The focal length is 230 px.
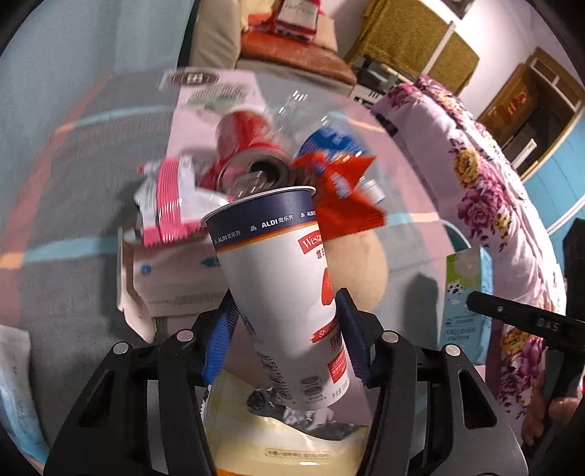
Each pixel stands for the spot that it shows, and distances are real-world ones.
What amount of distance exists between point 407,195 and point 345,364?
0.914ft

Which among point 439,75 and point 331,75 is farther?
point 439,75

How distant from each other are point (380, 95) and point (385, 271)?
163.9cm

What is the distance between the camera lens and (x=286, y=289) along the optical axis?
86 millimetres

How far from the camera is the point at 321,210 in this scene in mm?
141

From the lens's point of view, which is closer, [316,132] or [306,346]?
[306,346]

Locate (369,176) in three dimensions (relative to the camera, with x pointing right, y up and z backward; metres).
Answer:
(0.114, 0.085, -0.284)

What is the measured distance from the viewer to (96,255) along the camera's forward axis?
131 mm

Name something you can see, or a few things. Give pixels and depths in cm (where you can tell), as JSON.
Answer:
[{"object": "white cardboard box", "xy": [175, 278], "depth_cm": 12.9}, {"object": "yellow snack bag", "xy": [285, 439]}, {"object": "pink wrapper", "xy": [168, 197], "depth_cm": 11.7}, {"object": "white strawberry yogurt cup", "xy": [288, 293], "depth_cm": 8.6}, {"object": "red soda can", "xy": [252, 150], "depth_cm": 13.5}]

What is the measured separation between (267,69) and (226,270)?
1137 millimetres

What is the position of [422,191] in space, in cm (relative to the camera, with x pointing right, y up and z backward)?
(23.2, 8.0, -32.7)

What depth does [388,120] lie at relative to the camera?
0.694 m

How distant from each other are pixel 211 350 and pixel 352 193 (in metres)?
0.117

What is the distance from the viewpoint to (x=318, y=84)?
97.1 centimetres

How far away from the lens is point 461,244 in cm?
41.7

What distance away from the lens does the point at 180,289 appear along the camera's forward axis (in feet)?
0.423

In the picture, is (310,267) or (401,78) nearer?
(310,267)

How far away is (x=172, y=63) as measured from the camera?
57.7 centimetres
